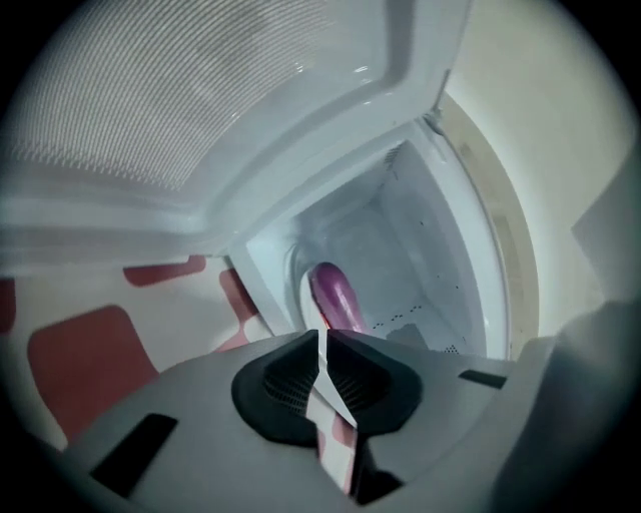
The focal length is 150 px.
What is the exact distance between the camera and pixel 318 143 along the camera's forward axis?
83 millimetres

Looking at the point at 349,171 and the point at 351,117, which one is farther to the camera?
the point at 349,171

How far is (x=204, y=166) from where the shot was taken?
0.06 meters

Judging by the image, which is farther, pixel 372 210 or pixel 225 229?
pixel 372 210

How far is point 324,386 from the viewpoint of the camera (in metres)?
0.15

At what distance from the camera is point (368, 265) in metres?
0.36

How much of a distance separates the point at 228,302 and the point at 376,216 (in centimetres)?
33.7

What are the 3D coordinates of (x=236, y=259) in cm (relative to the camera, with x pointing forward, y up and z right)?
(14.9, -0.4, -9.0)

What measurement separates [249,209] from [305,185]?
0.05 meters

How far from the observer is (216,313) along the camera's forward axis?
0.13 metres

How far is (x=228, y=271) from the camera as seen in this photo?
0.17m

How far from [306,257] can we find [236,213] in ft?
0.55

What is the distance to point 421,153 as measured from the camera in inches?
3.84

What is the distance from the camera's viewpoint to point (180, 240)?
0.09m

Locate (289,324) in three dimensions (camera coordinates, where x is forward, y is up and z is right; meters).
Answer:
(0.150, -0.073, -0.033)

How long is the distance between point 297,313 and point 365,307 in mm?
244

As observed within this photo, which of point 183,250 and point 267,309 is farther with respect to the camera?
point 267,309

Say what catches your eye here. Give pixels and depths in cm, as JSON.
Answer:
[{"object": "purple eggplant", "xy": [336, 297], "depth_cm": 16.9}]
